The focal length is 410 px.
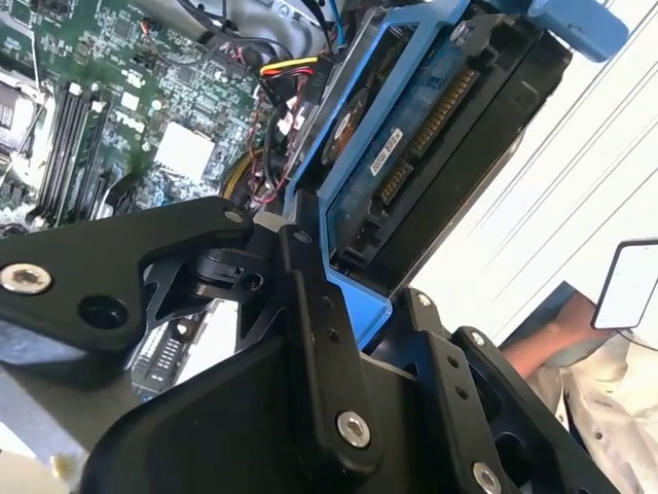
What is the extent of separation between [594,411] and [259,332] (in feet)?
2.966

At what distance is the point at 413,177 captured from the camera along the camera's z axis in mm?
115

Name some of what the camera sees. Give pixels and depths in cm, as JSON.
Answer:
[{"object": "disk", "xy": [432, 144], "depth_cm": 10.9}]

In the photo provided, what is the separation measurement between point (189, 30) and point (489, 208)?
339mm

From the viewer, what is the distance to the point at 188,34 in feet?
1.120

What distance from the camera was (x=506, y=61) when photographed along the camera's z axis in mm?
98

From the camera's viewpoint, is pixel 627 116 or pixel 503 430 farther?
pixel 627 116

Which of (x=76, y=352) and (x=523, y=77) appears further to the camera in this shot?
(x=523, y=77)

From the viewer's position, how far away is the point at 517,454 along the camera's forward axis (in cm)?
9.3

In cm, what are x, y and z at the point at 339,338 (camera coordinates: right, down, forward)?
(0.2, 1.9, 8.3)

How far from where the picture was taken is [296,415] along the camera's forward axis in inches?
2.69

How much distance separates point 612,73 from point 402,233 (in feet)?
1.266

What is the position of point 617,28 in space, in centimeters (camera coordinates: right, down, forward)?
(6.7, -5.1, 9.3)

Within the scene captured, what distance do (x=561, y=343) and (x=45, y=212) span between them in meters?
0.782

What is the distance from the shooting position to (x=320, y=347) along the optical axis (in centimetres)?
7.8

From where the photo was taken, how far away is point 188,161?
384 mm

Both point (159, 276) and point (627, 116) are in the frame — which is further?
point (627, 116)

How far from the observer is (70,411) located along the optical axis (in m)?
0.060
